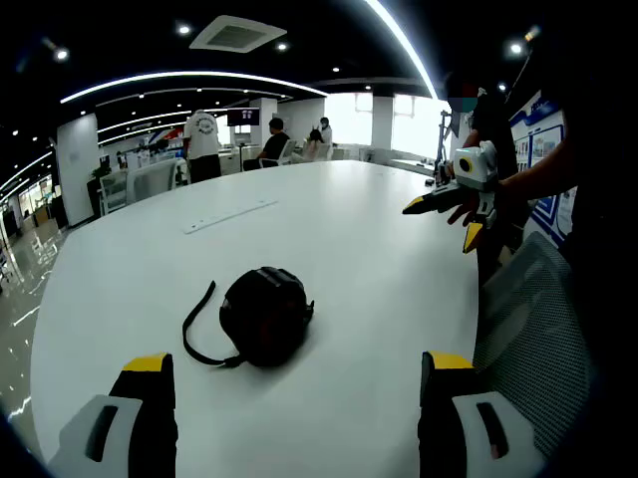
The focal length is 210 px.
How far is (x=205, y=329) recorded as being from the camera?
0.726 feet

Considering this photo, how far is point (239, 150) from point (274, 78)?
2543 millimetres

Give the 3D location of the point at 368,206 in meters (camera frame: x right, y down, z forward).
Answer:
(0.188, -0.145, 0.628)

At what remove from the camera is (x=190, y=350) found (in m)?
0.187

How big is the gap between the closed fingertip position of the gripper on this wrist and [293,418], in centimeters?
9.1

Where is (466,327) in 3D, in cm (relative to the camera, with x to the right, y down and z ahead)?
(22.1, 10.3, 22.1)

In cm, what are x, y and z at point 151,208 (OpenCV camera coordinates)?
(-58.1, -16.6, 61.5)

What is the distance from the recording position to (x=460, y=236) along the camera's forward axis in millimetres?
481

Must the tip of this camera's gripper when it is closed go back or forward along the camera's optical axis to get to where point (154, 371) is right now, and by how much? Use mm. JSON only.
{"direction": "back", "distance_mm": 52}

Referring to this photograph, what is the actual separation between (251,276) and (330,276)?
164mm

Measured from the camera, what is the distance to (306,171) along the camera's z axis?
3.699 feet

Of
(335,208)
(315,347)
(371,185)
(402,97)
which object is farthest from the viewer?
(402,97)

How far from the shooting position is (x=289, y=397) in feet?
0.527

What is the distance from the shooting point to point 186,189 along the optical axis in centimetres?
81.0

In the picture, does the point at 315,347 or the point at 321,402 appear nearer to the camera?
the point at 321,402

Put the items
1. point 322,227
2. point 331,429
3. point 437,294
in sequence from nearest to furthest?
point 331,429 < point 437,294 < point 322,227

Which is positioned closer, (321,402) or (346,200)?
(321,402)

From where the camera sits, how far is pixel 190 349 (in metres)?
0.187

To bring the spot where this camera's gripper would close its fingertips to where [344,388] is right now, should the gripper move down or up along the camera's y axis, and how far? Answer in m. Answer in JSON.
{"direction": "down", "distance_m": 0.070}

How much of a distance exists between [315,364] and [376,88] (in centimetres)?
630.5

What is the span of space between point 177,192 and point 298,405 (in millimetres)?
936

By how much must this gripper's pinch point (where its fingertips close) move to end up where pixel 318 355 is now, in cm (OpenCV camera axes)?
(0.8, 4.8, 8.9)

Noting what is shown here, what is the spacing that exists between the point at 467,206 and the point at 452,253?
0.416 ft

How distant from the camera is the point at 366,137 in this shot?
503.4 cm

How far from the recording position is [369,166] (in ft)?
5.033

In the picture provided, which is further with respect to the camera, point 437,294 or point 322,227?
point 322,227

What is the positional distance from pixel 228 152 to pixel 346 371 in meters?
4.714
